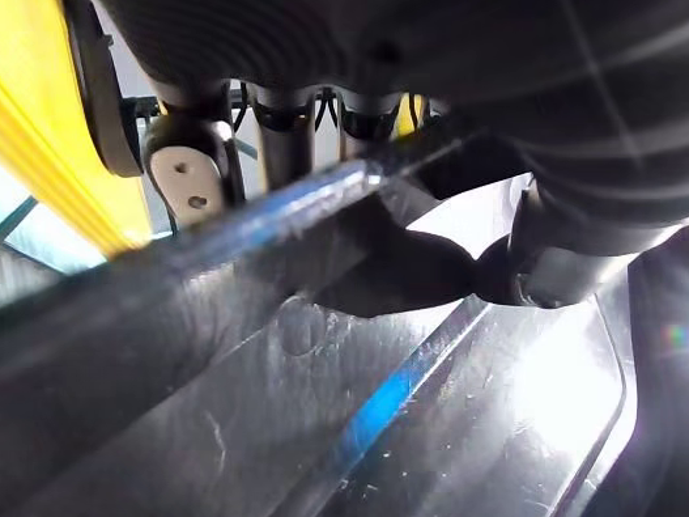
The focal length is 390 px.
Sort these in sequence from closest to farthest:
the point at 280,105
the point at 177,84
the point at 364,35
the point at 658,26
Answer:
the point at 658,26 < the point at 364,35 < the point at 177,84 < the point at 280,105

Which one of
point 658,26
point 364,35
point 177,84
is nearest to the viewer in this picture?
point 658,26

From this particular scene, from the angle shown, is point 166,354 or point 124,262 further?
point 166,354

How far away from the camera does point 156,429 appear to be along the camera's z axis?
0.388 feet

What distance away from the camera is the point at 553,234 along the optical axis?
0.092 meters

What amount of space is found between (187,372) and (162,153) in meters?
0.059

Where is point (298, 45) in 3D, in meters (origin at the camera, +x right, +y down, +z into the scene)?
(-0.008, -0.037, 0.071)

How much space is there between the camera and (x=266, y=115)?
128 millimetres

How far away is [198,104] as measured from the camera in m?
0.103

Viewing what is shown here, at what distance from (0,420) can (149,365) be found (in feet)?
0.123

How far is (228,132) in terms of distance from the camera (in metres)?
0.118

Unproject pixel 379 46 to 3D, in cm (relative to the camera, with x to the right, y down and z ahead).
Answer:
(0.6, -3.4, 6.4)

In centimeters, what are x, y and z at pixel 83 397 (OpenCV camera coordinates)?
(-4.6, 2.5, 7.3)

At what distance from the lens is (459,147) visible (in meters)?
0.118

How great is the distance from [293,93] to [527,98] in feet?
0.220

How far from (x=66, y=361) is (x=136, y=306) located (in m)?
0.013

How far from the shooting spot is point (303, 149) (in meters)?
0.145

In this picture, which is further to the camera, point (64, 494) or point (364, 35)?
point (64, 494)

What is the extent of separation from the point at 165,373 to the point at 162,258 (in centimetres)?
4.1

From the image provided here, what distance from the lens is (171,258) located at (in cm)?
9.7

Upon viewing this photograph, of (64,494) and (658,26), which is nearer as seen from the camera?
(658,26)

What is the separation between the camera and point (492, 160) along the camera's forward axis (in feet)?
0.375
